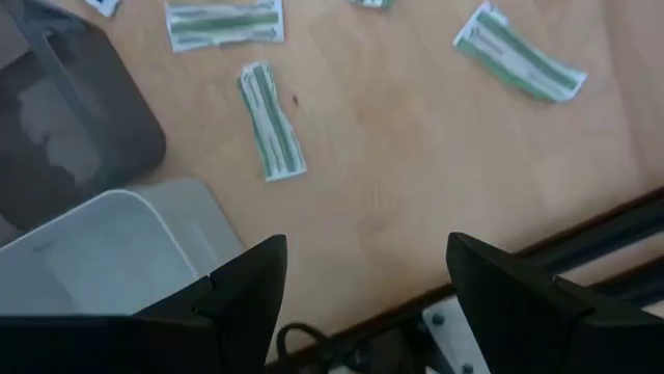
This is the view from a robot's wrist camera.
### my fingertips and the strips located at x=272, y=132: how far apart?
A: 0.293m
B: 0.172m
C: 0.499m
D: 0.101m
B

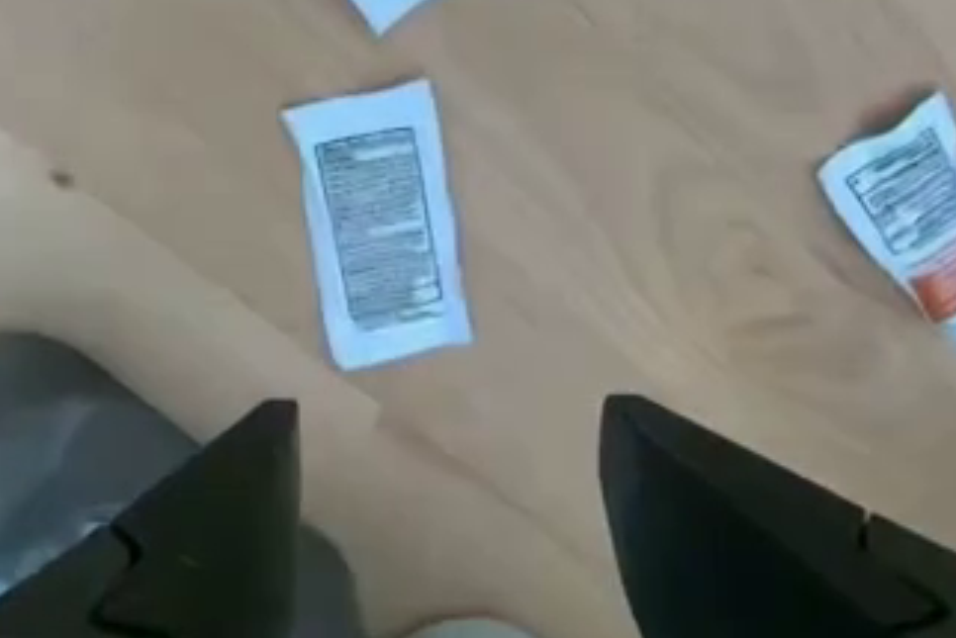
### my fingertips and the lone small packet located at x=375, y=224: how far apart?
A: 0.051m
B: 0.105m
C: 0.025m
B

